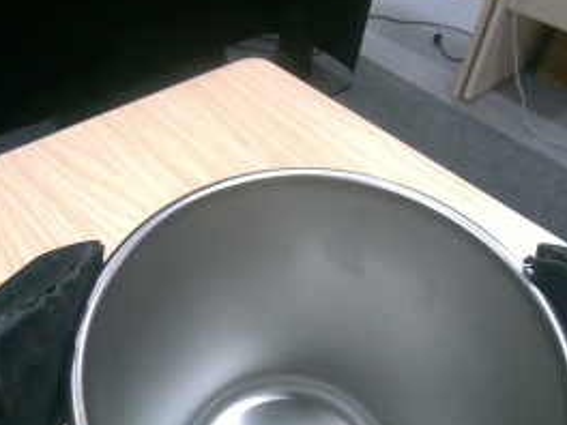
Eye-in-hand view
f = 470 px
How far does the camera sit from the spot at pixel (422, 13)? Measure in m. Its depth is about 2.158 metres.
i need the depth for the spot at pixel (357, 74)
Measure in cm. I'd estimate 177.5 centimetres.
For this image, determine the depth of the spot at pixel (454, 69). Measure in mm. Around 1823 millimetres.
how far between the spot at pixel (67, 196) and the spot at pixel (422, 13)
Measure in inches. Best guess: 84.6 inches.
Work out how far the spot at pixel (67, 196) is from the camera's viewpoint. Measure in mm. The camera is 371 millimetres from the spot at pixel (67, 196).
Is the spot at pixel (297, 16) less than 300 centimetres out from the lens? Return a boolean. true
